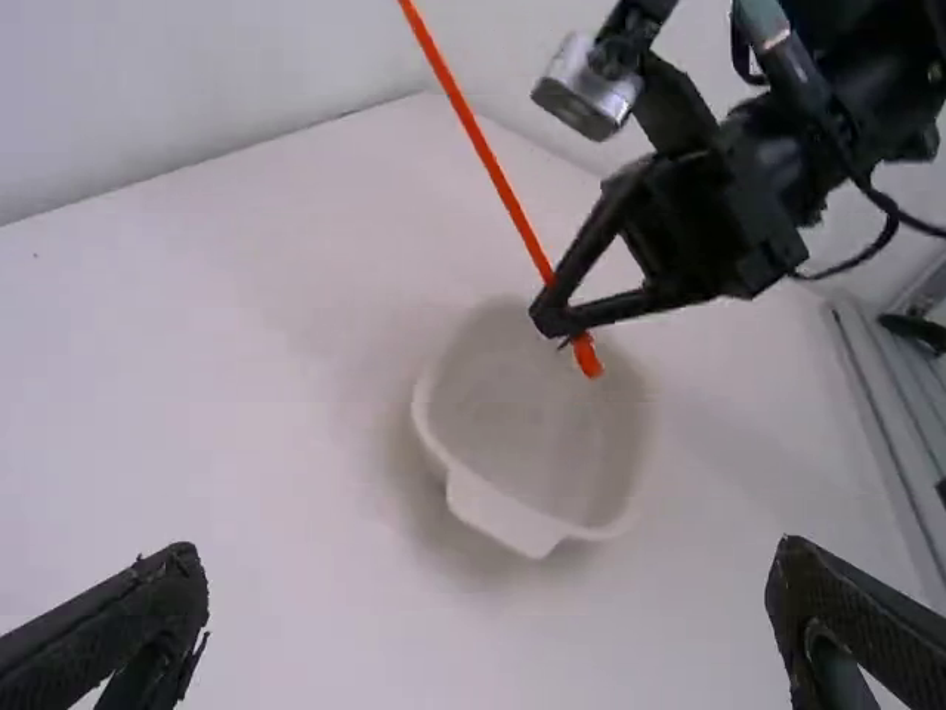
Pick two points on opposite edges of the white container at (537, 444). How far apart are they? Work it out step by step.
Physical size ≈ 14.6 cm
Edges: (418, 381), (639, 480)
Apparent size = √((639 − 418)² + (480 − 381)²) = 242 px
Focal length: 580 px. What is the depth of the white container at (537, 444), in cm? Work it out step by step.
Depth = focal length × physical size / apparent size = 580 × 14.6 / 242 = 35.0 cm
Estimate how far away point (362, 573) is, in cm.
27.4
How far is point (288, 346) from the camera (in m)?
0.367
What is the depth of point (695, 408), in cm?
49.5
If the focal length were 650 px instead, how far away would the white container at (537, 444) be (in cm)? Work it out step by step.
Depth = focal length × physical size / apparent size = 650 × 14.6 / 242 = 39.2 cm
